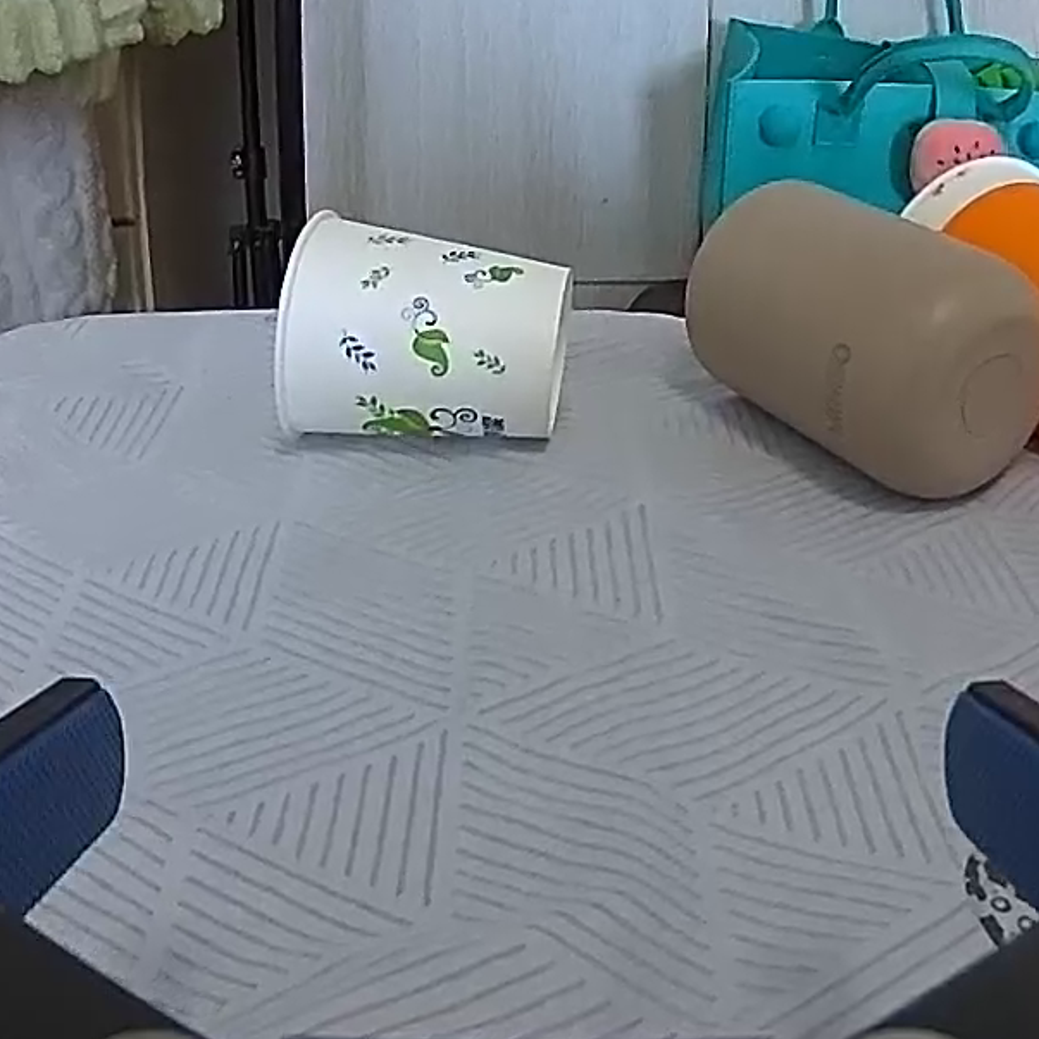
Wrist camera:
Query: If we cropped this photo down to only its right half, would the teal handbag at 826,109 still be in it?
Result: yes
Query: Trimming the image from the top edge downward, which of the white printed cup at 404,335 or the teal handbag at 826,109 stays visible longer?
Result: the white printed cup
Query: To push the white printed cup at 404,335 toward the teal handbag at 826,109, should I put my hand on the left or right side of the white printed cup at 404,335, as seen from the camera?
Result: left
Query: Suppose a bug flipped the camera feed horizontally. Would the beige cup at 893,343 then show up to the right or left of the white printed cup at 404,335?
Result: left
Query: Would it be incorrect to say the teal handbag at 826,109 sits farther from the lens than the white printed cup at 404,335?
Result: no
